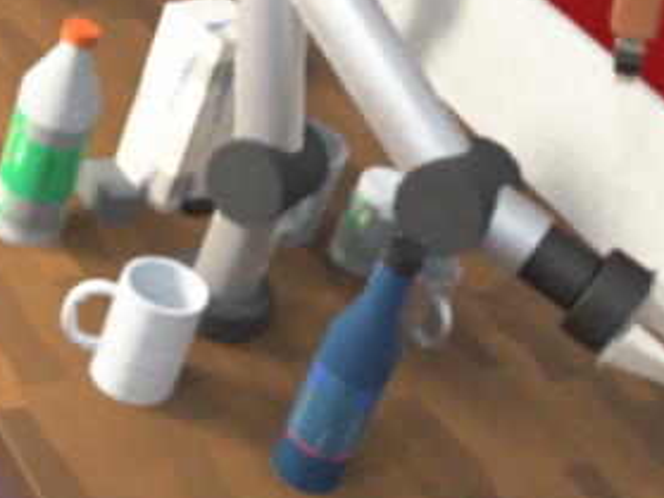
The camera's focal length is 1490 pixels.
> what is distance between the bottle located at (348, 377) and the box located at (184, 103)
Around 38 cm
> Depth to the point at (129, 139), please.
Around 147 cm
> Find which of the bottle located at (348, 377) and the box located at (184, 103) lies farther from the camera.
The box
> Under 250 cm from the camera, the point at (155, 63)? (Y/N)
Y
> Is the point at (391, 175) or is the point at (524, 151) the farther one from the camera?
The point at (524, 151)
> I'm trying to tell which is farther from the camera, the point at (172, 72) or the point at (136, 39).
The point at (136, 39)
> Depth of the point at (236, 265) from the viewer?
Around 131 cm
